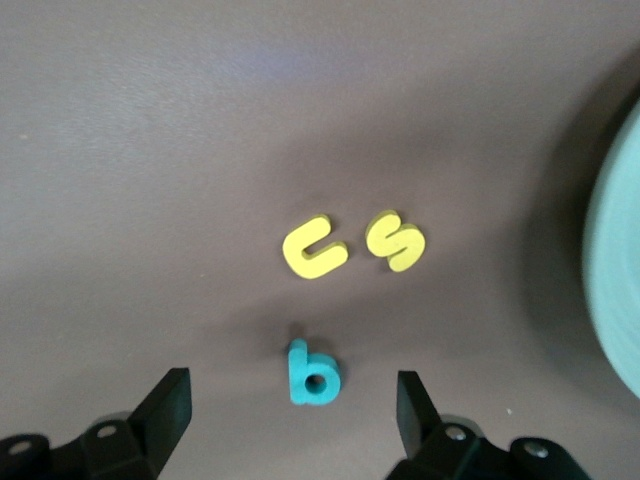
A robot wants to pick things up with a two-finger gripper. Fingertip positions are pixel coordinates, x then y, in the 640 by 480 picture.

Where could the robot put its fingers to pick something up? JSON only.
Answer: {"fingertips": [[385, 157], [401, 313]]}

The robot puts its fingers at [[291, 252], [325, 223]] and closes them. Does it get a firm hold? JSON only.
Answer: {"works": false, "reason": "too_narrow"}

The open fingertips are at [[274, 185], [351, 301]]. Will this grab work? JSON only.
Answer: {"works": true}

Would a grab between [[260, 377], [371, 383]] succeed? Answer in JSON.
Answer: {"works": true}

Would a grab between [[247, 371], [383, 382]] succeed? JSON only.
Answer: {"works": true}

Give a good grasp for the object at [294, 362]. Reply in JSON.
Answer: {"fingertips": [[269, 370], [363, 370]]}

